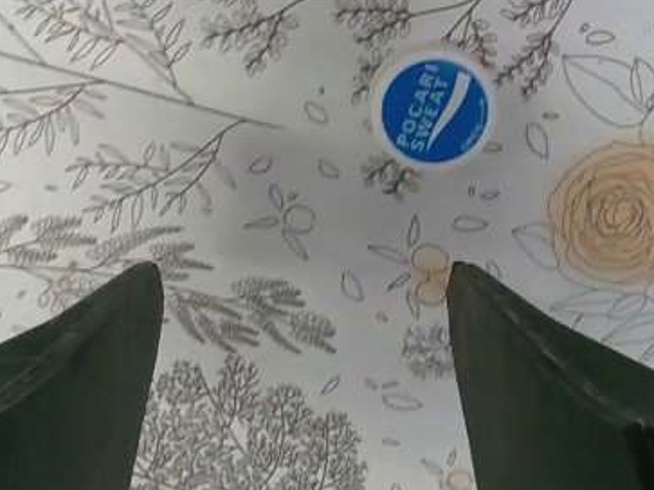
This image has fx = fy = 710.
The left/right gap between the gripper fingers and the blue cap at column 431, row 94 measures 3 cm to the right.
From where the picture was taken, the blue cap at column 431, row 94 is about 16 cm away.
